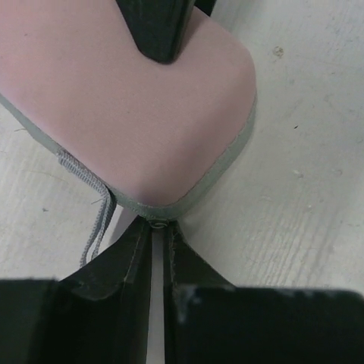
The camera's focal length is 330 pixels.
lens-to-spot at pixel (287, 270) distance = 147mm
the spot at pixel (80, 90) camera depth = 113mm
the spot at pixel (265, 165) / the spot at pixel (287, 270) distance = 48mm
the spot at pixel (335, 127) → the spot at pixel (123, 263) length = 116mm
larger camera distance the spot at pixel (127, 185) or the spot at pixel (244, 150) = The spot at pixel (244, 150)
the spot at pixel (123, 263) vs the spot at pixel (265, 165) farther = The spot at pixel (265, 165)
measured depth of the spot at pixel (335, 127) = 151mm
